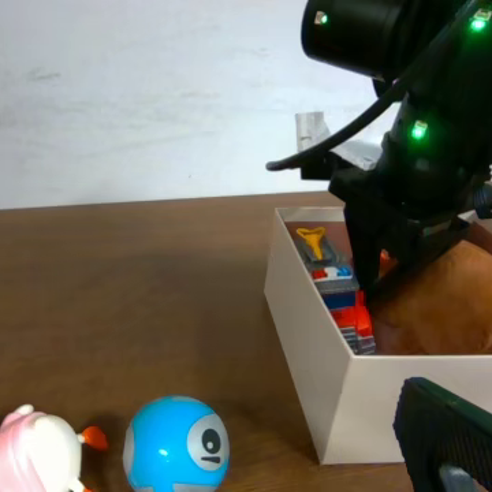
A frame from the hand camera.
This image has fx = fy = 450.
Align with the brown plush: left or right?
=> Right.
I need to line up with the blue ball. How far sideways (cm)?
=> 0.5 cm to the left.
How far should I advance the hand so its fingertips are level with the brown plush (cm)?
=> Roughly 19.7 cm.
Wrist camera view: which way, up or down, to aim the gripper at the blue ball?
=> Down.
